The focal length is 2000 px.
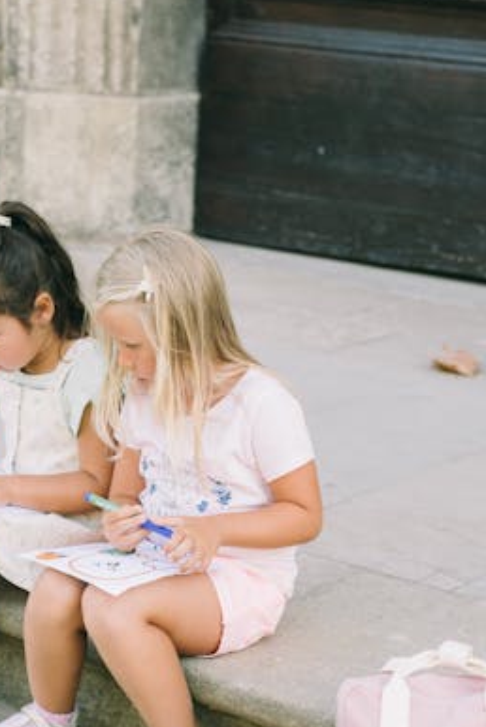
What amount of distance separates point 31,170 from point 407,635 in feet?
11.5

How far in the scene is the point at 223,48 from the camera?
642cm

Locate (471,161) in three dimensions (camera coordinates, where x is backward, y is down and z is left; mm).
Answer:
(-5941, -598, -676)

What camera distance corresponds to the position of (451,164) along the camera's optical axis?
19.6ft

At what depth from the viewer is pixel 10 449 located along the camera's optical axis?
3.52 metres

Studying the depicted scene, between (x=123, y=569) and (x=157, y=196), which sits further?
(x=157, y=196)

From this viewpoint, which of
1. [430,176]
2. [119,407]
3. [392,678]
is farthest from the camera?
[430,176]

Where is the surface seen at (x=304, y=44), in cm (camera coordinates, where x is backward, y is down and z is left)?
(-621, -99, -19)

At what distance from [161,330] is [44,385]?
1.54 feet

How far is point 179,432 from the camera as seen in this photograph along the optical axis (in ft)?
10.3

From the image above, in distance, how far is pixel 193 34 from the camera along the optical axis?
6439 mm

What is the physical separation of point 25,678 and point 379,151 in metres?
3.05

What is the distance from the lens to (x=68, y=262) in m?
3.42

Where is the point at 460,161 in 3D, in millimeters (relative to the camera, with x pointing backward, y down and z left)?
(-5967, -601, -645)

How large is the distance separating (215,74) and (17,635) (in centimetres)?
339

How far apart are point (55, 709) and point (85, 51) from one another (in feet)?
11.4

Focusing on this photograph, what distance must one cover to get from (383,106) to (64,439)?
2877 mm

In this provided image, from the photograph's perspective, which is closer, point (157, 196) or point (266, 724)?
point (266, 724)

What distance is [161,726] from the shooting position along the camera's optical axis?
9.90 feet

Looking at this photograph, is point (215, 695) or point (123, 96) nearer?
point (215, 695)

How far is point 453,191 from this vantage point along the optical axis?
5.99 metres

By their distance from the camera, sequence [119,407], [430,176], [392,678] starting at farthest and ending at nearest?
[430,176], [119,407], [392,678]

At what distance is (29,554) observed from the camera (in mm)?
3174
